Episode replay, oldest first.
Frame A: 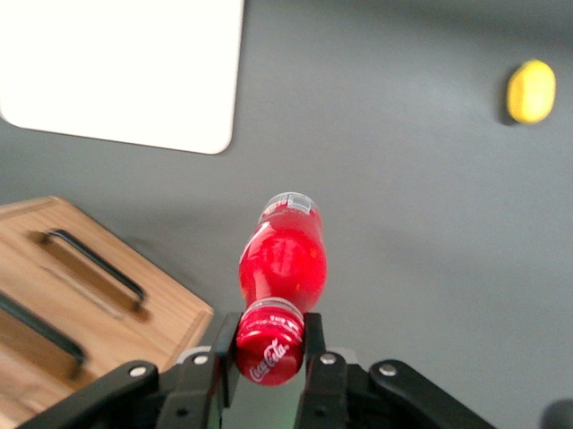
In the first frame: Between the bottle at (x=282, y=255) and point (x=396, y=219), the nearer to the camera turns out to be the bottle at (x=282, y=255).
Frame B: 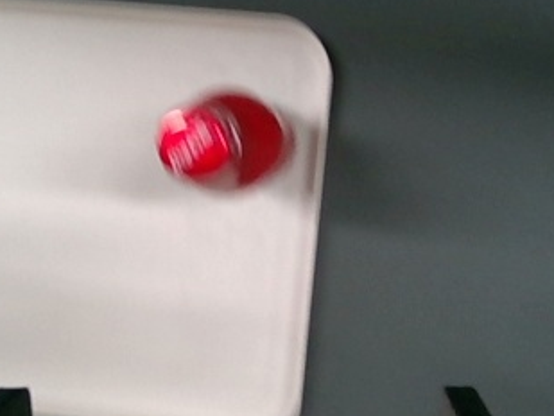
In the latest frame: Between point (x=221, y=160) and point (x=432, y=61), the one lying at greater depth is point (x=432, y=61).
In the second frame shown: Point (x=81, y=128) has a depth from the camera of 436 mm.
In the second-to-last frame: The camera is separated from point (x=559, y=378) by 645 mm.
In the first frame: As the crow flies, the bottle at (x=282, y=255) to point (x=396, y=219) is 449 mm.
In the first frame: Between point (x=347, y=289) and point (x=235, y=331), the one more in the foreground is point (x=235, y=331).
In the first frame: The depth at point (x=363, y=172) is 565 mm.
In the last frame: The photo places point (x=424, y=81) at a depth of 423 mm.
